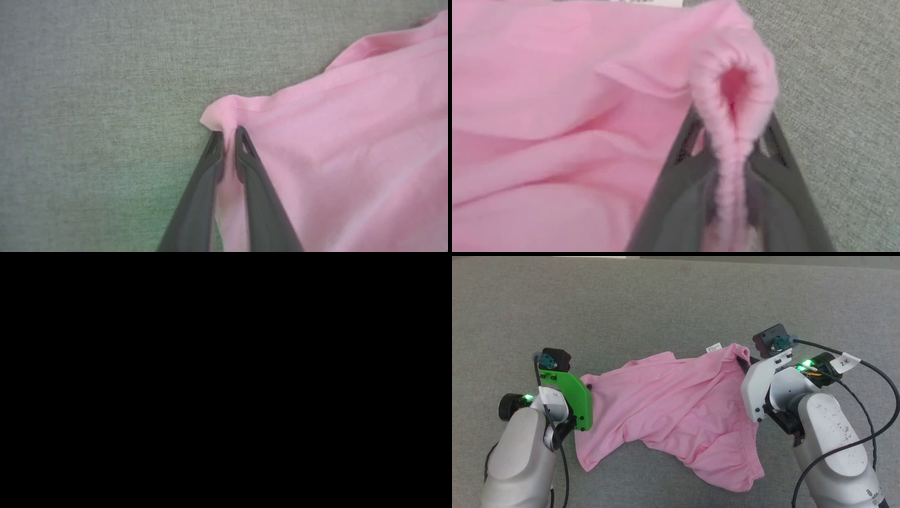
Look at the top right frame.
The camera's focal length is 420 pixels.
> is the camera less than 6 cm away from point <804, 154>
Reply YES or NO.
NO.
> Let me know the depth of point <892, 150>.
Around 15.3 cm.
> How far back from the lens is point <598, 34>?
Around 16.8 cm.
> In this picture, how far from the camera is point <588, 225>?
Around 15.3 cm.
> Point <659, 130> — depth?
Around 15.7 cm.
